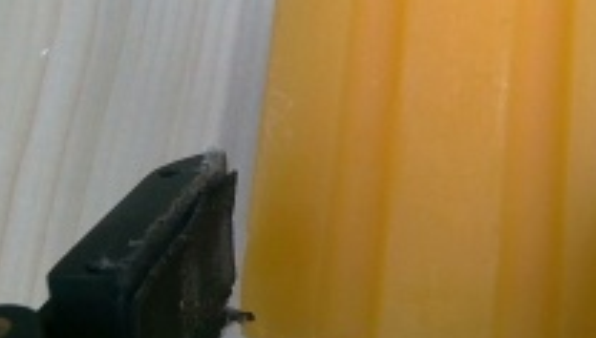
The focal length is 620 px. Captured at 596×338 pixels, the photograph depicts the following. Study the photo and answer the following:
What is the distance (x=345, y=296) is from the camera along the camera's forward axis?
0.363 feet

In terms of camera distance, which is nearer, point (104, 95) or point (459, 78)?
point (459, 78)

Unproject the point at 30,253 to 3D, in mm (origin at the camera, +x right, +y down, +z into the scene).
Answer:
(-87, 28, 222)

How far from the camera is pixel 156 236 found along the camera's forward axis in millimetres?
76

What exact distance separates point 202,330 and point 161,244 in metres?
0.017

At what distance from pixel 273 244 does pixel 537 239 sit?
46mm

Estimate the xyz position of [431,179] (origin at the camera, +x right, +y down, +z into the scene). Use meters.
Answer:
(0.024, 0.002, 0.108)

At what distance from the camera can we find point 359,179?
111 mm

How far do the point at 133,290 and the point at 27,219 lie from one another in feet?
0.558

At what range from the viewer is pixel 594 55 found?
103mm

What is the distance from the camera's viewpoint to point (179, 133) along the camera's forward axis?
0.215 m

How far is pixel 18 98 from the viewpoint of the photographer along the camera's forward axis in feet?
0.754

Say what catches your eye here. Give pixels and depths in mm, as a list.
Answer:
- orange block [462,81]: 108 mm

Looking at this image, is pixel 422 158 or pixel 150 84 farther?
pixel 150 84

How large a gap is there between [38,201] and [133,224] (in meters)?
0.160

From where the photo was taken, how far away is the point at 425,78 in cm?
11.0

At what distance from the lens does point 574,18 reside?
0.343 feet
